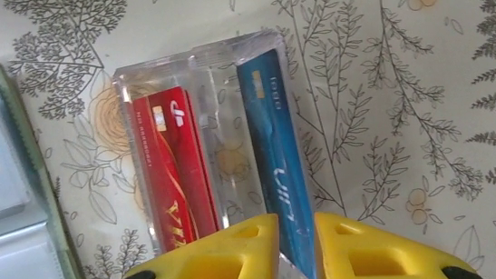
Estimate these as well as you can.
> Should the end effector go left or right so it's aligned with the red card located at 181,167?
From what I can see, left.
